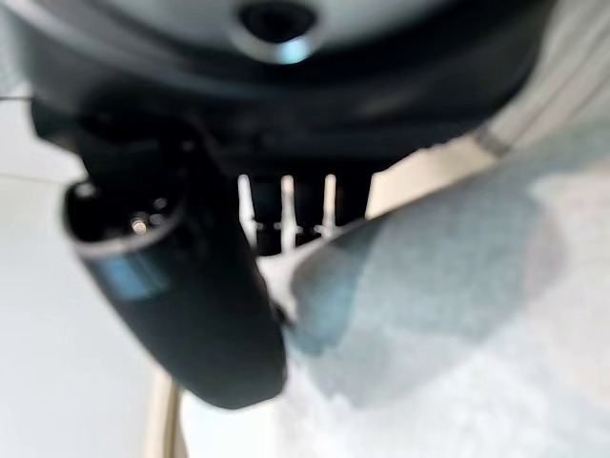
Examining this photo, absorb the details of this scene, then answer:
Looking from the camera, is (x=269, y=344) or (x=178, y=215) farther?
(x=269, y=344)

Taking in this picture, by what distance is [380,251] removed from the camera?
0.084 m

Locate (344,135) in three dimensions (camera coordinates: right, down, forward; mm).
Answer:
(8, -22, 61)

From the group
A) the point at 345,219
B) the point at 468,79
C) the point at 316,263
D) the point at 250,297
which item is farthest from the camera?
the point at 345,219

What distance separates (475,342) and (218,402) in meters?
0.076

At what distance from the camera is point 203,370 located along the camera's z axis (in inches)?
3.12

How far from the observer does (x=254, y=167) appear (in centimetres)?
6.9

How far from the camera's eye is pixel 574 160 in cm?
6.3

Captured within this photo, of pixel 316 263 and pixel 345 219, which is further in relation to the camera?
pixel 345 219

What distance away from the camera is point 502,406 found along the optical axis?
6.4cm

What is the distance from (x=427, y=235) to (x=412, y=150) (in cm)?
2.3

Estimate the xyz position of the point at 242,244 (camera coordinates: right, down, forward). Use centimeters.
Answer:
(-1.5, 0.2, 7.1)

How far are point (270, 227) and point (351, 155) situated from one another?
0.074 metres

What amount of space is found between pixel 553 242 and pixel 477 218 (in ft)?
0.051

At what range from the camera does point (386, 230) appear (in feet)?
0.282

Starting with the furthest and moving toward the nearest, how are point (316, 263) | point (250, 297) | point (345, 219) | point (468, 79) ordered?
point (345, 219) → point (316, 263) → point (250, 297) → point (468, 79)

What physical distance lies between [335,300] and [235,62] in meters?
0.069

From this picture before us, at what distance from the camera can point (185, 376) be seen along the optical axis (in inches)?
3.14

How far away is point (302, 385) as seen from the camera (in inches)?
3.79

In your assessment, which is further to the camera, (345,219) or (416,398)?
(345,219)

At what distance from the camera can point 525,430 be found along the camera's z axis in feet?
0.199

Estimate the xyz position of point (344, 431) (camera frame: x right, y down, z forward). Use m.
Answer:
(0.012, 0.060, 0.090)
